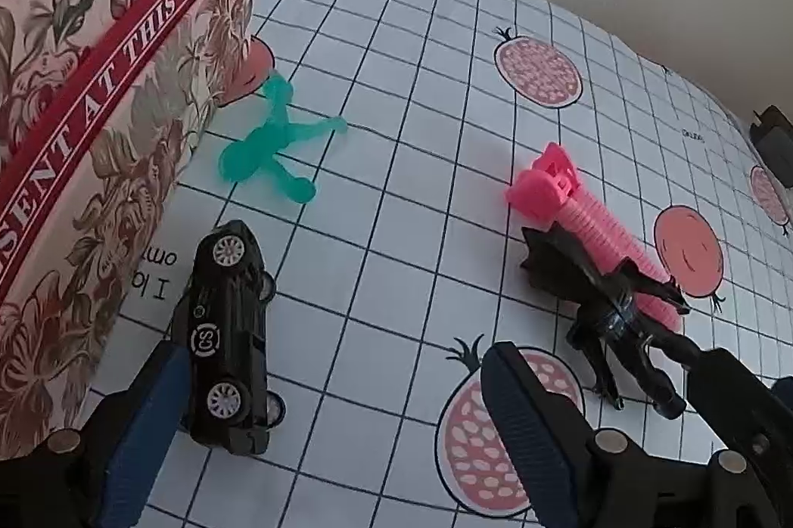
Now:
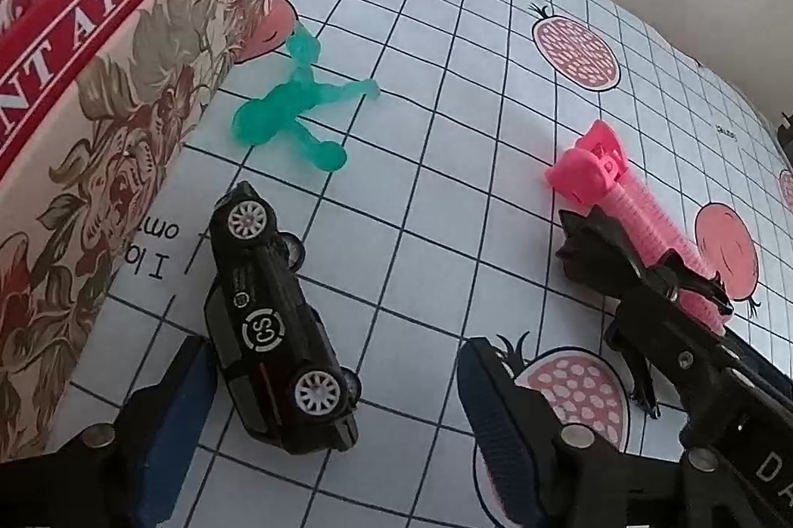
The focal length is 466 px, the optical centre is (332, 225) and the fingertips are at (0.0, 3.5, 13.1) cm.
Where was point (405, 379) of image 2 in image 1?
[371, 377]
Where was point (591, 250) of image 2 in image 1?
[550, 261]
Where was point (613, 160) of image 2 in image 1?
[566, 178]
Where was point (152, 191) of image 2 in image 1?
[152, 225]
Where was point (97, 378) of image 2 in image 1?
[109, 384]
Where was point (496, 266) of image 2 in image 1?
[454, 278]
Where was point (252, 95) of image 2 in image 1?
[234, 136]
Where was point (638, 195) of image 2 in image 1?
[591, 207]
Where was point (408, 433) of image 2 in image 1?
[375, 424]
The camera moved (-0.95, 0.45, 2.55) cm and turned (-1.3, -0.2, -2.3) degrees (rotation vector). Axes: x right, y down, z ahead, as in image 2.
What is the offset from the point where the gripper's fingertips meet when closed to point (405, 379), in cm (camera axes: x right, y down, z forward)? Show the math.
Same point in image 1: (371, 377)
Lens distortion: small
With the camera's turn undone = (371, 377) rotated by (1.3, 0.2, 2.3) degrees = (366, 367)
Parallax in x = 366 - 405 = -39 px
Pixels from centre = 366 - 332 = 34 px
Depth = (focal length * move right - pixels from centre * move ahead) / parallax = (466 * (-0.95) - 34 * 2.55) / (-39) = (-442.7 - 86.7) / (-39) = -529.4 / (-39) = 13.6 cm
Right of the camera: about 2.2 cm
Down from the camera: about 4.7 cm
Offset = (right, down, depth) - fingertips = (2.2, 4.7, 13.6) - (0.0, 3.5, 13.1) = (2.2, 1.2, 0.5) cm
Between the fingers? maybe
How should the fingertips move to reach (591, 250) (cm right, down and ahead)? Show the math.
Same point in image 1: (550, 261)
Lens distortion: too large to triangulate
Estimated depth: about 14.9 cm
Right of the camera: about 9.3 cm
Down from the camera: about 0.9 cm
Offset = (right, down, depth) - fingertips = (9.3, 0.9, 14.9) - (0.0, 3.5, 13.1) = (9.3, -2.6, 1.8) cm
Between the fingers? no
